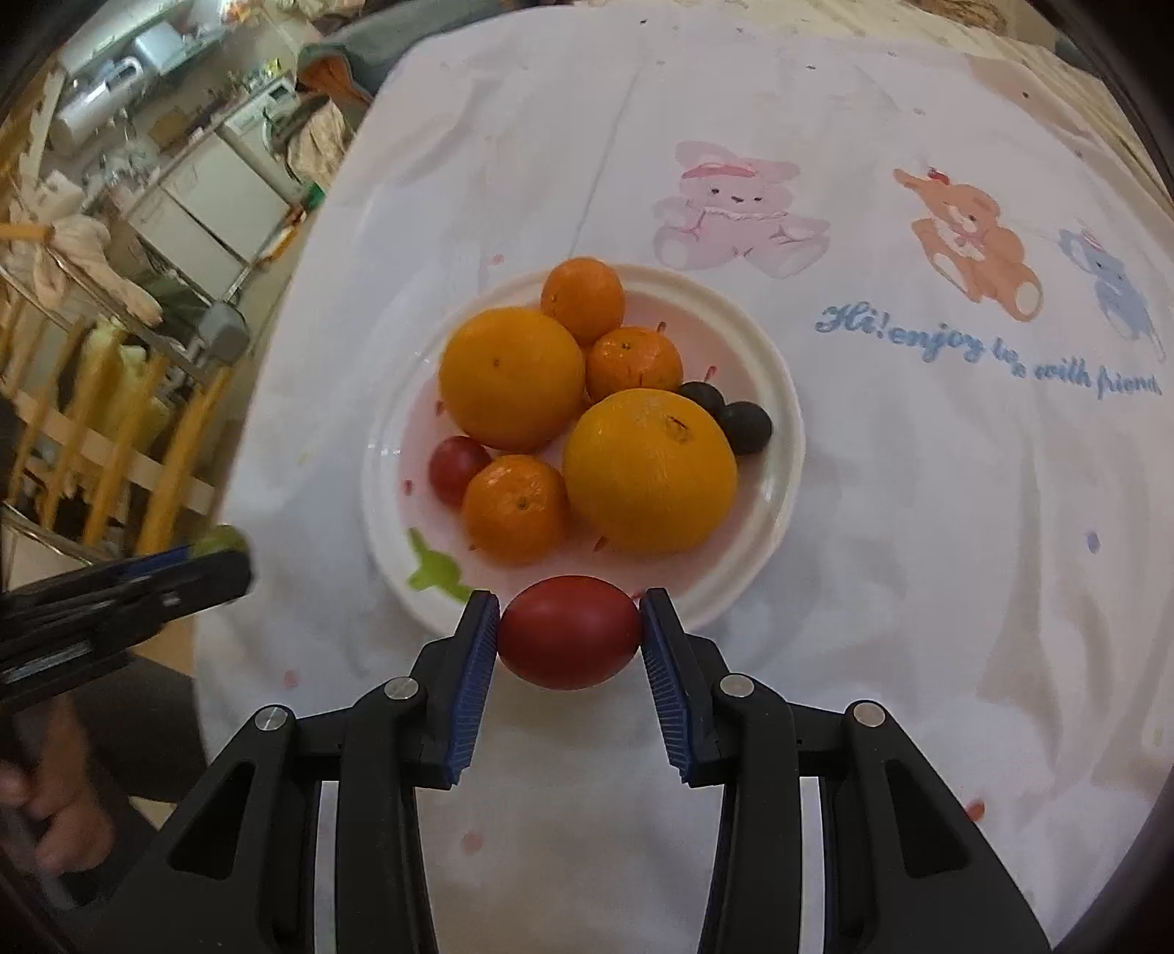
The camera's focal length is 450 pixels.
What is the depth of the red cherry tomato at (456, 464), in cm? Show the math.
True span ~ 3.0 cm
Endpoints: (436, 495), (473, 439)
Span in pixels = sqrt((473 - 436)**2 + (495 - 439)**2) = 67 px
Depth = focal length * true span / span in pixels = 450 * 3.0 / 67 = 20.1 cm
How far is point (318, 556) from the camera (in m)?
0.21
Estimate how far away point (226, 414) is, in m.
1.25
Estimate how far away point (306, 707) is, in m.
0.18
